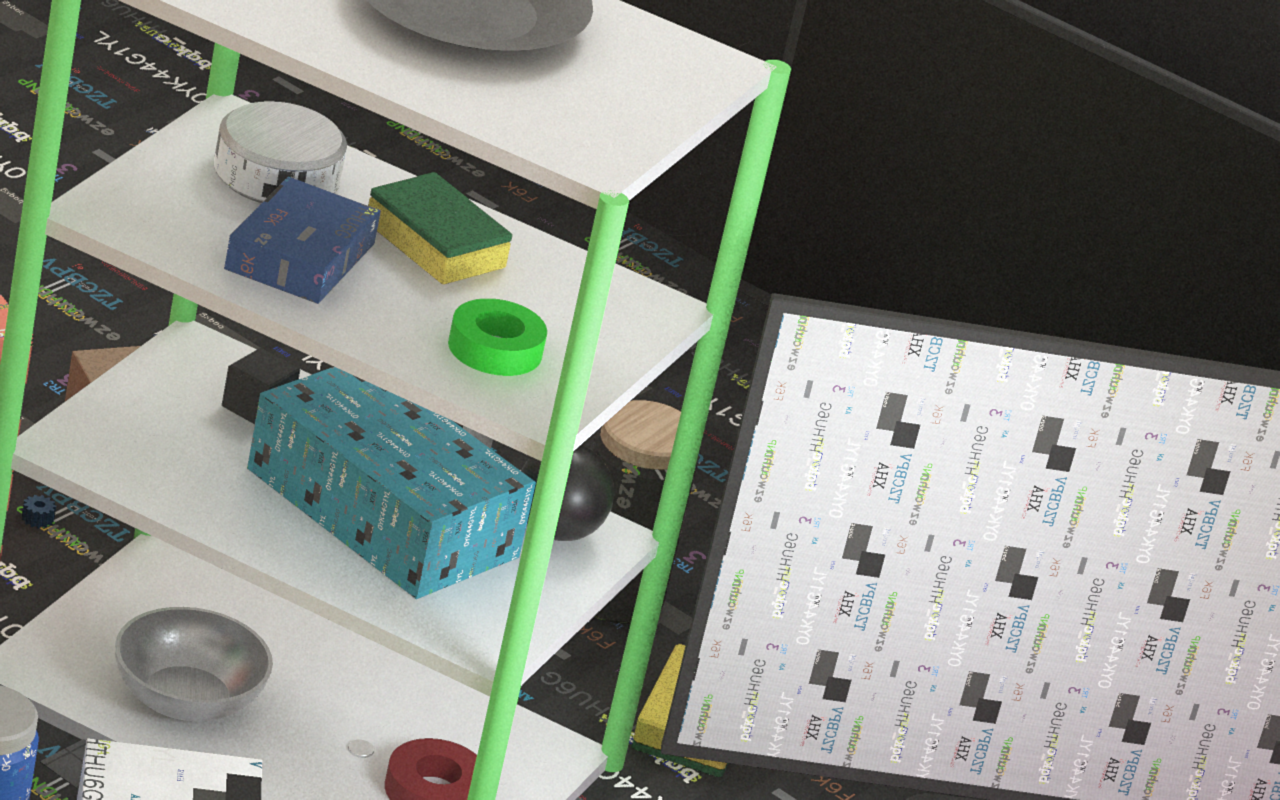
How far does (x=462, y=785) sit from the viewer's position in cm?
314.9

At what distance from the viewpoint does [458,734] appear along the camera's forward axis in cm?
322.8

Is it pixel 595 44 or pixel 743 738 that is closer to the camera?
pixel 595 44

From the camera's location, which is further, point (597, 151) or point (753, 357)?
point (753, 357)

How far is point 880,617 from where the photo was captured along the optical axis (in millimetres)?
3090

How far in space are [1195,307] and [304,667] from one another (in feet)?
2.30

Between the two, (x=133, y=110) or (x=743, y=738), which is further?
(x=133, y=110)

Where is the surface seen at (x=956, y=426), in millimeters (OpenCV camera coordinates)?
(205, 17, 3009)

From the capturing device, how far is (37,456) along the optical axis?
10.124 feet

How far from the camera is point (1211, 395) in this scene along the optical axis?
300.1 cm

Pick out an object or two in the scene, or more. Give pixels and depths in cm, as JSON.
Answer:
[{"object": "gear", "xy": [38, 511], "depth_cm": 335.3}]

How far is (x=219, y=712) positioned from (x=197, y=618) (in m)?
0.10

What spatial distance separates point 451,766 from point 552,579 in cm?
17.5

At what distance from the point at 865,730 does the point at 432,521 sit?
13.81 inches

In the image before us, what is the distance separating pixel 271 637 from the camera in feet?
10.77

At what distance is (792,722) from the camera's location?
313.6 cm

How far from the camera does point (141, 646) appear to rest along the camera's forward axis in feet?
10.54

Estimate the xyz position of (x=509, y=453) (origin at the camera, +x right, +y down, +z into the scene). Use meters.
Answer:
(-0.100, 0.041, 3.560)
